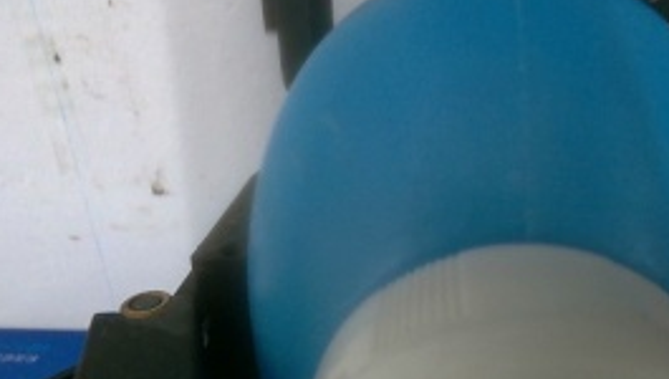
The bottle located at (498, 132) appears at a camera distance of 7 centimetres.
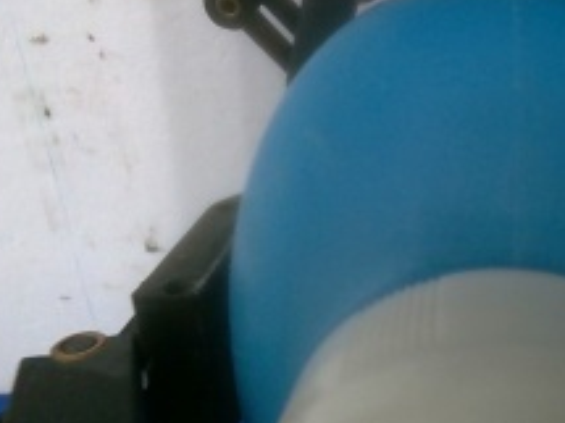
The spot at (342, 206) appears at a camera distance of 8 centimetres.
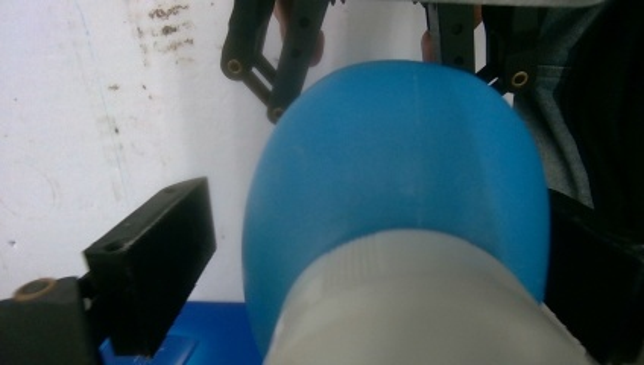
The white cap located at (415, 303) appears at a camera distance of 5 centimetres.
